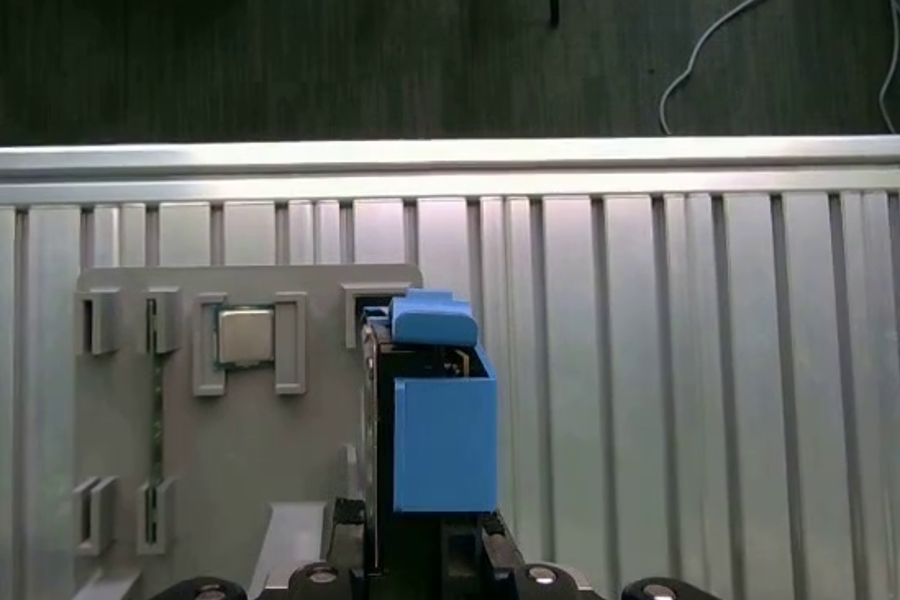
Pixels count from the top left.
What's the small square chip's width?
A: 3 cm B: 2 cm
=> A: 3 cm
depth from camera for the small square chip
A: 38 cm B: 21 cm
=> A: 38 cm
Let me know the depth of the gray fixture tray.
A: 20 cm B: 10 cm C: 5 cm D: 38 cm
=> D: 38 cm
